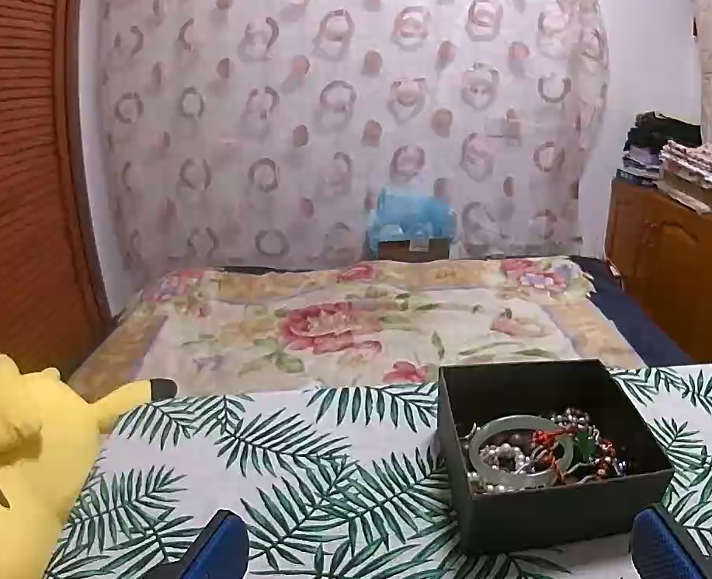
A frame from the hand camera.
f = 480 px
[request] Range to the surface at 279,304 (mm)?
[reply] That's 1331 millimeters.
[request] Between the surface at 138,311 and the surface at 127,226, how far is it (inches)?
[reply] Approximately 41.5 inches.
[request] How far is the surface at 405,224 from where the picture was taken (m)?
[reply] Roughly 2.088 meters from the viewpoint.
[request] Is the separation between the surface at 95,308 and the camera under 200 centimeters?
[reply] yes
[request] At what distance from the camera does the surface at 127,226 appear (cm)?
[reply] Its depth is about 213.8 centimeters.
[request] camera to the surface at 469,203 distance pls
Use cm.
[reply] That's 212.3 centimeters.
